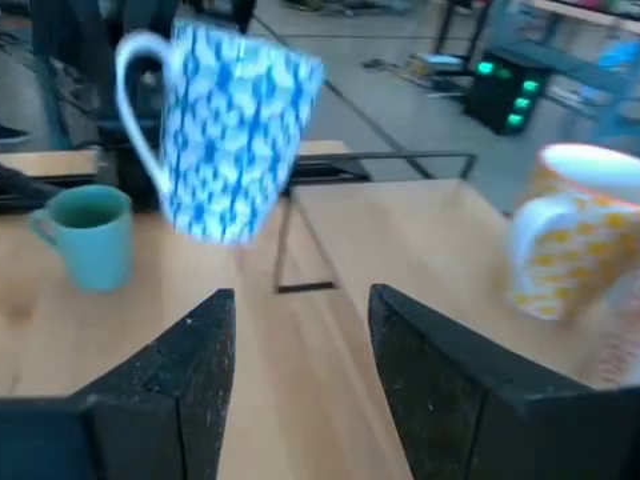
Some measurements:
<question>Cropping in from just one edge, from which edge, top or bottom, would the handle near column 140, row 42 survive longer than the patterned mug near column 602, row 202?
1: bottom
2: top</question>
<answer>1</answer>
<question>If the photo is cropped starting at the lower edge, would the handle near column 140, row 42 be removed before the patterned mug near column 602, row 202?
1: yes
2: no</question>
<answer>2</answer>
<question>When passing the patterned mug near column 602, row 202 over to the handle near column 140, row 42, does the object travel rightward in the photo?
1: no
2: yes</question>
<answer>1</answer>
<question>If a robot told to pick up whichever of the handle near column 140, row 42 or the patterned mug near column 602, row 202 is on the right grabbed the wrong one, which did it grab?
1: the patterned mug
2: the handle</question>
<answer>2</answer>
